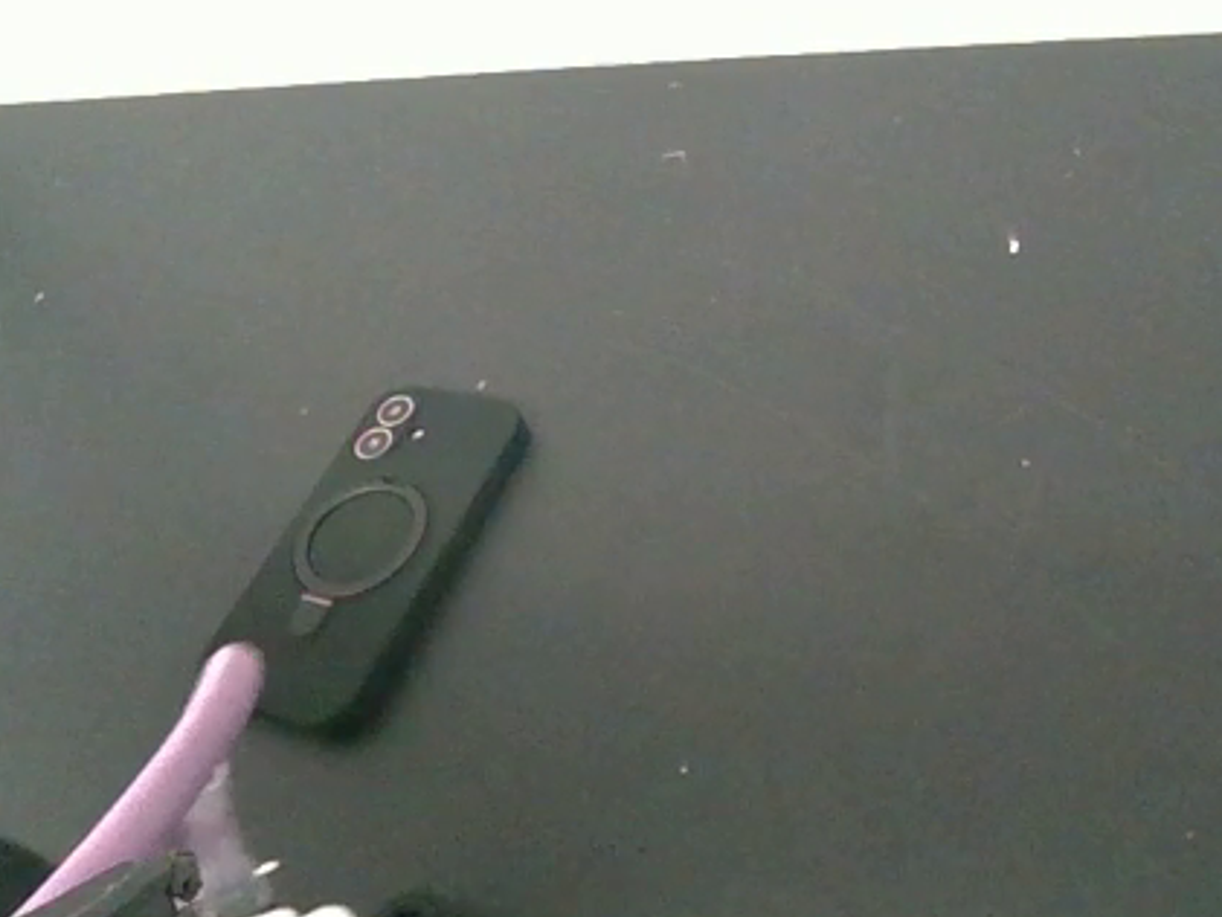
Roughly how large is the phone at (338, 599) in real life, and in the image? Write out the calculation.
Actual size: about 14.9 cm
Opposite edges: (271, 718), (456, 393)
Apparent size = sqrt((456 - 271)^2 + (718 - 393)^2) = 374 px
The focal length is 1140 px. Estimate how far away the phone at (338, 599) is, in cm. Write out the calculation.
Depth = focal length * actual size / apparent size = 1140 * 14.9 / 374 = 45.4 cm
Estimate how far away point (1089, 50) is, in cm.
51.6
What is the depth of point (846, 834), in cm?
33.1
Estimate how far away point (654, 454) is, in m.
0.437
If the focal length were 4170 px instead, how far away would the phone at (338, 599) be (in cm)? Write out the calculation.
Depth = focal length * actual size / apparent size = 4170 * 14.9 / 374 = 166.1 cm
